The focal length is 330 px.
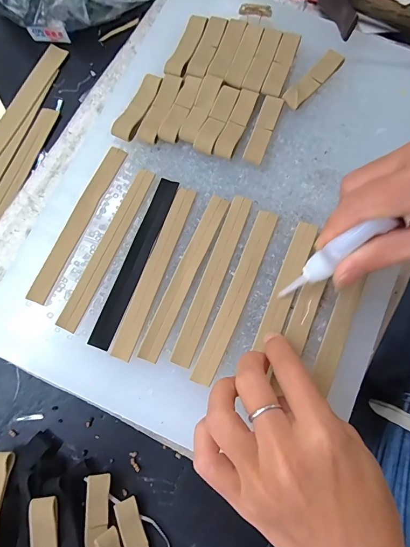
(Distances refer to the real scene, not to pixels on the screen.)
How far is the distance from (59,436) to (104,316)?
0.109 m

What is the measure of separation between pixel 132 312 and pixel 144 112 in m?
0.157

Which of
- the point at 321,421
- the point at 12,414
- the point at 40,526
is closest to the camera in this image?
the point at 321,421

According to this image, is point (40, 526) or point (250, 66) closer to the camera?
point (40, 526)

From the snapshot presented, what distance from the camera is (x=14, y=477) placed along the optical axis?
0.770 feet

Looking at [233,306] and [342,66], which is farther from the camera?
[342,66]

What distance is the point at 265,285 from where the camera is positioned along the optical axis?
0.770 feet

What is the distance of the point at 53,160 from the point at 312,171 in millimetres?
214

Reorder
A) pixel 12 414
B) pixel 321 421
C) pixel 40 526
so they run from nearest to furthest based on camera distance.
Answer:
pixel 321 421 → pixel 40 526 → pixel 12 414

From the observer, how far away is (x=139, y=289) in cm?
23.6

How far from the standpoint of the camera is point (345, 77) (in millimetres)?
269

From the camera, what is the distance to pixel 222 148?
0.252 m

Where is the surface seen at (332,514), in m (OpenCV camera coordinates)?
(0.058, 0.109, 0.144)

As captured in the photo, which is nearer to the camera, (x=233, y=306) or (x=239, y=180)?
(x=233, y=306)

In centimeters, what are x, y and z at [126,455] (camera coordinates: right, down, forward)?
(-6.1, 14.1, 25.1)

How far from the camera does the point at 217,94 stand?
263 mm

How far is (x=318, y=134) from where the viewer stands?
0.858ft

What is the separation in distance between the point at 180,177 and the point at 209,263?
7.3 centimetres

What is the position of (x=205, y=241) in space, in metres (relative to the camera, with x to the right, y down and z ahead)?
(0.000, -0.023, 0.242)

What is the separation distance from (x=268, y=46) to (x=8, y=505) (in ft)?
1.311

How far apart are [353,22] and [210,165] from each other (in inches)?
6.08

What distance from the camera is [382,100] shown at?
267mm

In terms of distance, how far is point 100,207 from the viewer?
0.250 metres
